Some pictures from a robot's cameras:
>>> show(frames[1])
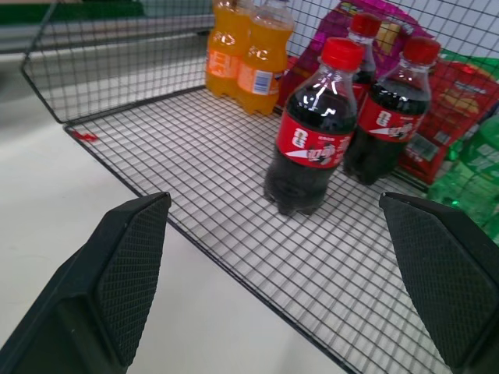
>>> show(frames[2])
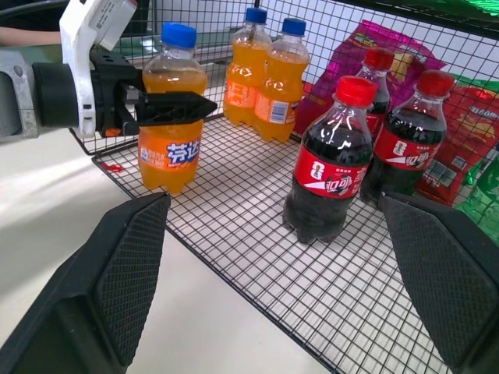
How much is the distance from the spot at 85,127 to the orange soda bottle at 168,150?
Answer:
~8.3 cm
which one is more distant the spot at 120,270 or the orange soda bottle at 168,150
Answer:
The orange soda bottle at 168,150
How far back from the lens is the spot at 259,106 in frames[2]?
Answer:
~42.9 cm
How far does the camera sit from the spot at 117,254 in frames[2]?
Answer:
~6.4 cm
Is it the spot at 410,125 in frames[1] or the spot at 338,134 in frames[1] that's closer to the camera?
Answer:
The spot at 338,134 in frames[1]
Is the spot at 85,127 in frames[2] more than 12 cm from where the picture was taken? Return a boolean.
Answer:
True
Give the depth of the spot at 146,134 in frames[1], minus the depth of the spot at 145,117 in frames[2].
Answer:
11.4 cm
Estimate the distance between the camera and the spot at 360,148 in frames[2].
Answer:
~24.4 cm
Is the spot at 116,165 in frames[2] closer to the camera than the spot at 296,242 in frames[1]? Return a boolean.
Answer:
False
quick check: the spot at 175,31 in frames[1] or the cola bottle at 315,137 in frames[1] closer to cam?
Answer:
The cola bottle at 315,137 in frames[1]
